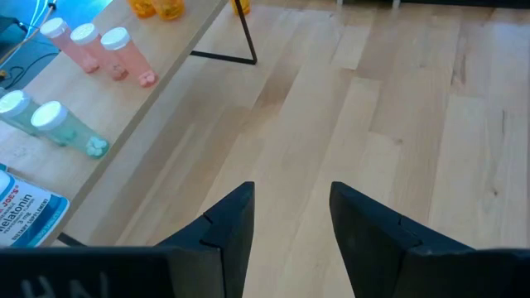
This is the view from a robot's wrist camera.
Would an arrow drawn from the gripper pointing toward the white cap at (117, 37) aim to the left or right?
left
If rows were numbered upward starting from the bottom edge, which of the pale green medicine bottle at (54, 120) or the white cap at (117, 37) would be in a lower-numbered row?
the pale green medicine bottle
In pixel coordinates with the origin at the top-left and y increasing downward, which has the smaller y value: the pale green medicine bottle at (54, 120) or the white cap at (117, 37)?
the white cap
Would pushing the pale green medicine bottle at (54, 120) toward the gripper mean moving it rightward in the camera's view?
yes
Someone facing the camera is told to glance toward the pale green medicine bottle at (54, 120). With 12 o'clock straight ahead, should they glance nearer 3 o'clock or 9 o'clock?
3 o'clock
